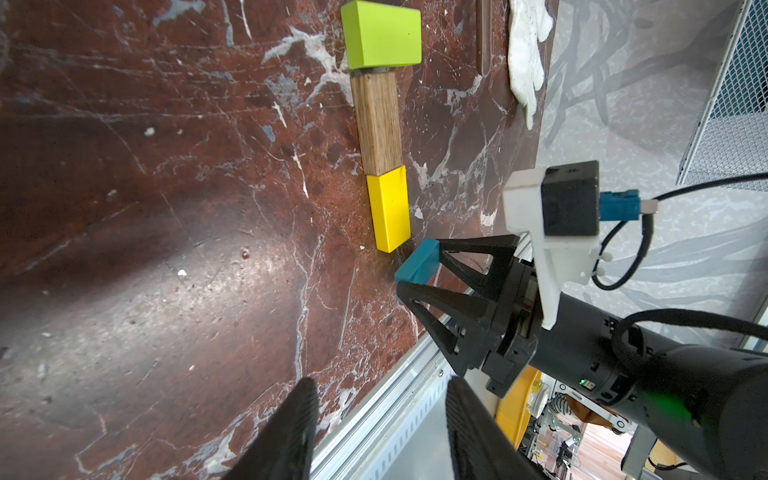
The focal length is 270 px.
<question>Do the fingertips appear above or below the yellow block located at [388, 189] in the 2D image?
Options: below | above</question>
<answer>below</answer>
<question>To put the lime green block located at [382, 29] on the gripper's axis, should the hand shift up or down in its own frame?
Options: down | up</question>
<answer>up</answer>
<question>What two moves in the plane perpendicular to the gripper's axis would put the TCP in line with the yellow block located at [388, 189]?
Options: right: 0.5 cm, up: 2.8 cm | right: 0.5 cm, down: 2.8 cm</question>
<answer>right: 0.5 cm, up: 2.8 cm</answer>
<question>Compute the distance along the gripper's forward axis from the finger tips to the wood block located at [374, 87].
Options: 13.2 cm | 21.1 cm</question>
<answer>13.2 cm</answer>
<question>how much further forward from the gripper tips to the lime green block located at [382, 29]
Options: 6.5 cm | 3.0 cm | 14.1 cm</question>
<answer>14.1 cm</answer>
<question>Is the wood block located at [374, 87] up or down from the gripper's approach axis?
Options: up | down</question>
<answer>up</answer>
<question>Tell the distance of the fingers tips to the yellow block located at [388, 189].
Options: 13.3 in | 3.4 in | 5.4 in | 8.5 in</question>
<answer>5.4 in</answer>
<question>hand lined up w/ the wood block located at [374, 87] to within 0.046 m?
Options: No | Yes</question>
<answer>No</answer>
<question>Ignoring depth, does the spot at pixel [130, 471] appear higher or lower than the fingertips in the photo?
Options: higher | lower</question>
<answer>lower</answer>
